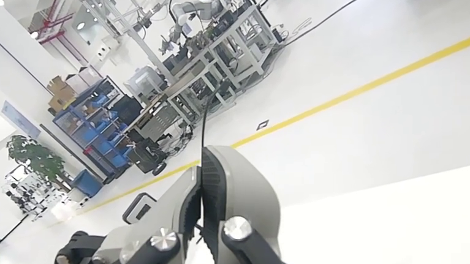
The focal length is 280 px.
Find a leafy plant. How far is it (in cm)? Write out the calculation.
Position in the image: (27, 151)
Endpoints: (8, 140), (69, 178)
Size in pixels = √((69 − 8)² + (178 − 140)²) = 72 px
Real size ≈ 132.7 cm
Distance from the camera = focal length × real size / size in pixels = 280 × 132.7 / 72 = 516.1 cm
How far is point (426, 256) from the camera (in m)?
0.302
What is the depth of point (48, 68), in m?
4.769
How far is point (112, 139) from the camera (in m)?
4.935
